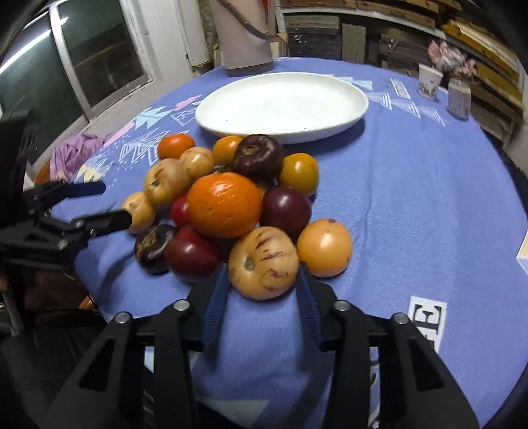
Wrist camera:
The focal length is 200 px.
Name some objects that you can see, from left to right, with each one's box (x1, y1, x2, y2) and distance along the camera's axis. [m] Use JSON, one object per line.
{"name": "yellow-orange round fruit", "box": [143, 158, 190, 207], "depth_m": 0.156}
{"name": "yellow-orange round fruit", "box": [157, 133, 195, 159], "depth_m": 0.206}
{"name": "yellow-orange round fruit", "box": [180, 147, 214, 183], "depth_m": 0.187}
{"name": "yellow-orange round fruit", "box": [187, 173, 261, 239], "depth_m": 0.109}
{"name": "white oval plate", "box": [195, 73, 369, 144], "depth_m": 0.280}
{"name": "yellow-orange round fruit", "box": [212, 135, 242, 165], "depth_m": 0.188}
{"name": "yellow-orange round fruit", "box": [228, 226, 299, 300], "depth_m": 0.103}
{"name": "yellow-orange round fruit", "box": [278, 153, 319, 196], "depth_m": 0.151}
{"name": "yellow-orange round fruit", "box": [297, 219, 353, 278], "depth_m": 0.116}

